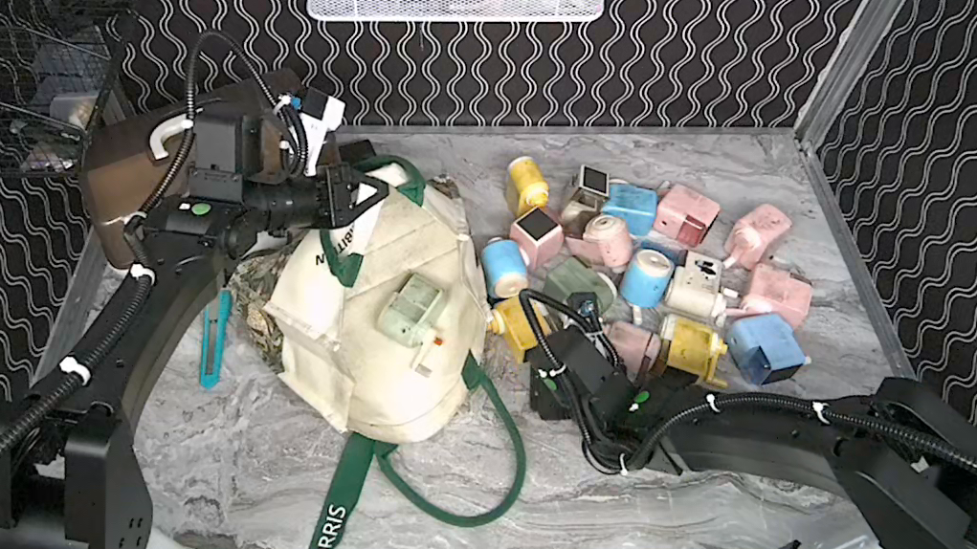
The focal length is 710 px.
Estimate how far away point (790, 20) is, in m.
1.100
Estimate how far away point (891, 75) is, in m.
1.053
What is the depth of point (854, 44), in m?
1.095
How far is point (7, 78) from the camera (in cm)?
94.5
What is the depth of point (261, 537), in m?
0.821
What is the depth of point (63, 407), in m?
0.448
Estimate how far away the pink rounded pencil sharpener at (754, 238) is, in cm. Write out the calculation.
Opposite edges: (726, 266), (781, 210)
True size ≈ 10.9 cm
Size in pixels = sqrt((781 - 726)^2 + (266 - 210)^2) = 78 px
Depth = focal length * true size / size in pixels = 710 * 10.9 / 78 = 99.2 cm
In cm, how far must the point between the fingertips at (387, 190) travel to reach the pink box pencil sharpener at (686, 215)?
49.5
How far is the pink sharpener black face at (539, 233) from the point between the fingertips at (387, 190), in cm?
28.4
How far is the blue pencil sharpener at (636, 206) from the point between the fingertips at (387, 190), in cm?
43.5
